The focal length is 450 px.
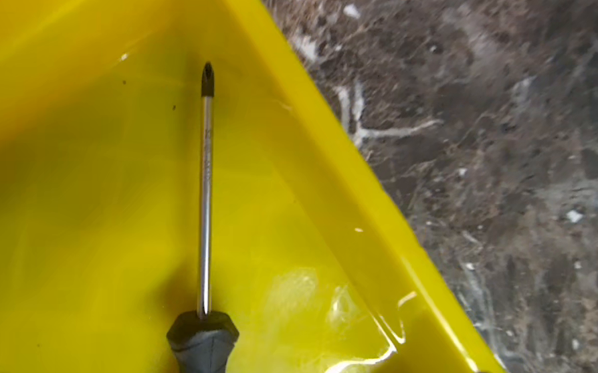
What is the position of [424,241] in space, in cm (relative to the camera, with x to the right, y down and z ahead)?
(5.9, 2.4, 23.0)

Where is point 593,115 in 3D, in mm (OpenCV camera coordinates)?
(157, -38, 263)

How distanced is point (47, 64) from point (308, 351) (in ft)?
0.48

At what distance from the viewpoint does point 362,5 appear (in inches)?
8.87

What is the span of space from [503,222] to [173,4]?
0.619ft

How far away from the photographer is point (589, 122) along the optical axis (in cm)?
26.2

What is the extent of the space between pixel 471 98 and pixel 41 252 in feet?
0.70

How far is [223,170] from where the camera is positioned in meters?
0.19

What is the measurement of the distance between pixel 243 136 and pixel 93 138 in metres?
0.06

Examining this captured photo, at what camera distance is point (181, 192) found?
18.3 cm

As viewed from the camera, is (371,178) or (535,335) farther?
(535,335)

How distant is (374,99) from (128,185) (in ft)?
0.40

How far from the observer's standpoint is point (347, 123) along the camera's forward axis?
21.9 cm

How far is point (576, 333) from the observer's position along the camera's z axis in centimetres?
25.3

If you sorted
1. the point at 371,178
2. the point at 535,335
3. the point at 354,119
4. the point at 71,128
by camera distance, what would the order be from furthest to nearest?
1. the point at 535,335
2. the point at 354,119
3. the point at 71,128
4. the point at 371,178

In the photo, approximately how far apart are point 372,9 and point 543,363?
185 mm

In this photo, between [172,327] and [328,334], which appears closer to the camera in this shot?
[172,327]

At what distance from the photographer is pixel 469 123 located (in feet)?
0.79

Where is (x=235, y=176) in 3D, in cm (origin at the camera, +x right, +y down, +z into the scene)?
(-2.8, -0.4, 18.8)

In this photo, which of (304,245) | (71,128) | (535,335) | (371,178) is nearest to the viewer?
(371,178)

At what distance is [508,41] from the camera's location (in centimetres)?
24.9

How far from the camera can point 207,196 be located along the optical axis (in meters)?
0.18
